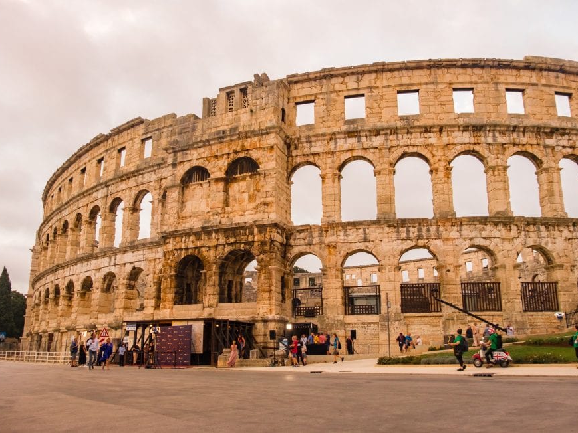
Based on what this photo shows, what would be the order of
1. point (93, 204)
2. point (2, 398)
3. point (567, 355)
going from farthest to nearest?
point (93, 204)
point (567, 355)
point (2, 398)

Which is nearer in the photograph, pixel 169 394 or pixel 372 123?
pixel 169 394

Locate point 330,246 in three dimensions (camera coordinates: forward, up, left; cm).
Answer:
(2520, -160, -222)

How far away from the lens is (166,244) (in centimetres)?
2639

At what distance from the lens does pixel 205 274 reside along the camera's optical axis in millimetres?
25106

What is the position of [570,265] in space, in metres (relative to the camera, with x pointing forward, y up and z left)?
(24.57, -2.53, -14.54)

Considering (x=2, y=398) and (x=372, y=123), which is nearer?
(x=2, y=398)

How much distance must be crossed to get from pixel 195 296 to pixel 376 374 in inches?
631

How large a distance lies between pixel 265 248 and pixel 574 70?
20.8 metres

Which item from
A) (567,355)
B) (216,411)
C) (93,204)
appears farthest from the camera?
(93,204)

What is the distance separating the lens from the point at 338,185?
26440 mm

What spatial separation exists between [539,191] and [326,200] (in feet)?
39.4

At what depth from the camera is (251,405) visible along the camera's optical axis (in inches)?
299

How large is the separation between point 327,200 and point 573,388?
59.1ft

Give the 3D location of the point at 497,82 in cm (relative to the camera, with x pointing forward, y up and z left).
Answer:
(2726, 772, -1193)

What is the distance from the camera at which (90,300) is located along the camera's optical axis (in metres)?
34.3

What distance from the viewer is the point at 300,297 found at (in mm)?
45626

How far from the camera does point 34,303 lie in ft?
141

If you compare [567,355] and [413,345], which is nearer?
[567,355]

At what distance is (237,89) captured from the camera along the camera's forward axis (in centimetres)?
2753

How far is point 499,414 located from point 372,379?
20.2 ft

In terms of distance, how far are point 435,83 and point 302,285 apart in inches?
1126

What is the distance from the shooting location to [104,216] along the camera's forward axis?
110 feet
